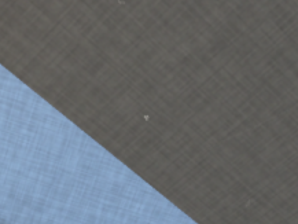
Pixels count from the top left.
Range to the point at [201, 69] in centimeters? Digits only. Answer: 30.4
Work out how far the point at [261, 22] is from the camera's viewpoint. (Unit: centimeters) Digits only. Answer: 29.2
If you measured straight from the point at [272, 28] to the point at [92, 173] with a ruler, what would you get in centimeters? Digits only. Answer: 11.4
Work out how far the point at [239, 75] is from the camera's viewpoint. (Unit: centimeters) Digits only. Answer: 30.4
